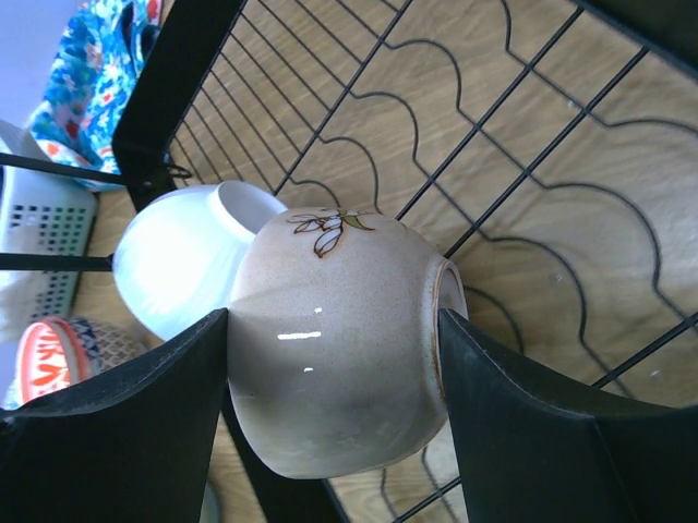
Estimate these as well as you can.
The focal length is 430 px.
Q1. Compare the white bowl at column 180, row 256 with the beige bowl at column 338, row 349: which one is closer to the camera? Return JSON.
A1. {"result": "beige bowl"}

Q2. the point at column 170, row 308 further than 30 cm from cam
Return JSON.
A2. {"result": false}

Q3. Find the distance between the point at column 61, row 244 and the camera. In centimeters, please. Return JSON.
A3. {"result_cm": 52.0}

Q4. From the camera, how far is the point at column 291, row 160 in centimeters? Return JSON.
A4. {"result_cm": 33.4}

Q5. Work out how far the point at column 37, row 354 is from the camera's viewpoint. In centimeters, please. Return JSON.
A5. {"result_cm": 42.7}

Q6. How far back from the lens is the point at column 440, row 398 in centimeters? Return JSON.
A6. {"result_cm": 13.7}

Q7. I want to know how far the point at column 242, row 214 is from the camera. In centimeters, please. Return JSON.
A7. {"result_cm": 23.5}

